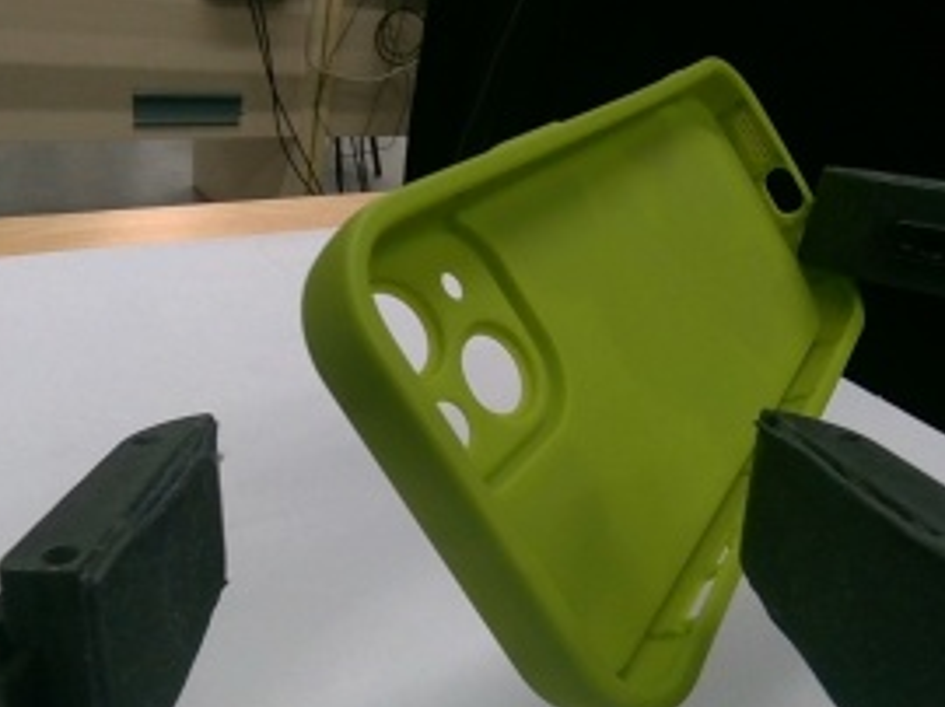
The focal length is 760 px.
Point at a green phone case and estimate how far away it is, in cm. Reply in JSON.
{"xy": [582, 257], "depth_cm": 13.4}
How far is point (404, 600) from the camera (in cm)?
24.8
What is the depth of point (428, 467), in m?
0.092
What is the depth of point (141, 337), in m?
0.343
